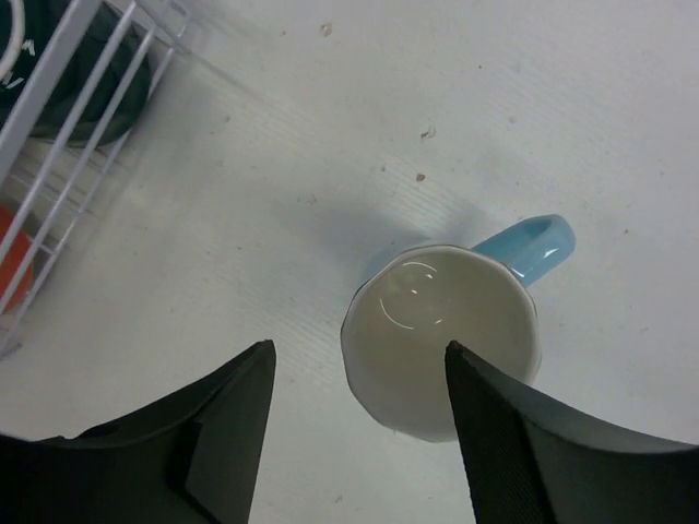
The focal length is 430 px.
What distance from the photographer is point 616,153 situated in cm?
26.5

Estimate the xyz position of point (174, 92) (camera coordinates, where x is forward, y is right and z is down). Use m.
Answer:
(0.264, -0.114, -0.110)

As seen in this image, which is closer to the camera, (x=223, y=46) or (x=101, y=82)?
(x=101, y=82)

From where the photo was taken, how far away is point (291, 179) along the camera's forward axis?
0.896 ft

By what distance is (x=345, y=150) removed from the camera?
10.58 inches

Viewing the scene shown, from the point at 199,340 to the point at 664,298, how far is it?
1.029 feet

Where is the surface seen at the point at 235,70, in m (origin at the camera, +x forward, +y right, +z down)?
(0.261, -0.075, -0.122)

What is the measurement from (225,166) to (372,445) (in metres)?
0.216

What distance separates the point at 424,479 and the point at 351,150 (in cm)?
23.7

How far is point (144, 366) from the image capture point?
298mm

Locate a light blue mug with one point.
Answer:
[442,338]

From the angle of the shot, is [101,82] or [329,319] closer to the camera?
[101,82]

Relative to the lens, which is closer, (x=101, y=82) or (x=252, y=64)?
(x=101, y=82)

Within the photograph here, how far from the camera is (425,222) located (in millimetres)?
276

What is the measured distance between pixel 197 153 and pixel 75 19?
0.095 metres

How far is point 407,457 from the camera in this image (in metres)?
0.307

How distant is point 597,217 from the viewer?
0.273 m

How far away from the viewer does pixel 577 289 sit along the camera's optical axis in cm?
28.2
